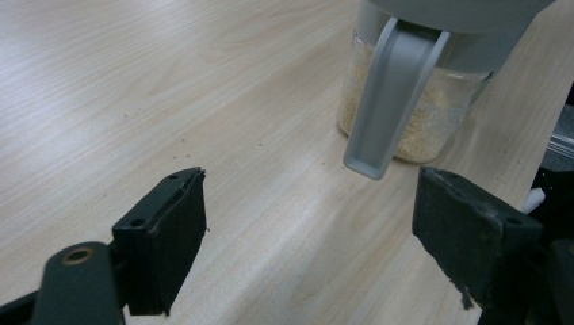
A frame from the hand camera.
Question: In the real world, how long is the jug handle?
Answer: Approximately 2.7 inches.

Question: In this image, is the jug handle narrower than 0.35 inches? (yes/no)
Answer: No

